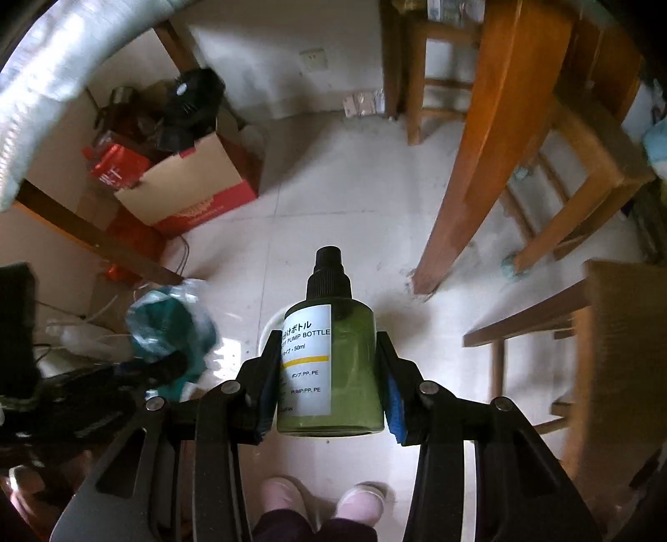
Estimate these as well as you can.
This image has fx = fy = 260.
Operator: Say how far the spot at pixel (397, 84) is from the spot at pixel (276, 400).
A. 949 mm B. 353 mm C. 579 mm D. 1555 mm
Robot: A
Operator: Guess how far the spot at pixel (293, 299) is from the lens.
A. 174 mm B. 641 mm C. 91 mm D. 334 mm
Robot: B
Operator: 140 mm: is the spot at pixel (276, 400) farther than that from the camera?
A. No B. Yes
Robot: A
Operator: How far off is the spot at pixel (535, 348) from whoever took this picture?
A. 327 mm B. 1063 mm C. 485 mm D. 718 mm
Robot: C
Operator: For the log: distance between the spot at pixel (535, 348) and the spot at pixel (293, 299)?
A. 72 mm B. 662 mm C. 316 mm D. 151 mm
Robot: B
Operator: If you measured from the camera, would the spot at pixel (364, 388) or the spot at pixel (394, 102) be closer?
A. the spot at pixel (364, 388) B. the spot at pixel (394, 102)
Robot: A
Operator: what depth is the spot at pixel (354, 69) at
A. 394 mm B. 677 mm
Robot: B
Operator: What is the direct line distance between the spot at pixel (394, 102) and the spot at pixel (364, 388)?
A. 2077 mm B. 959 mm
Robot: B
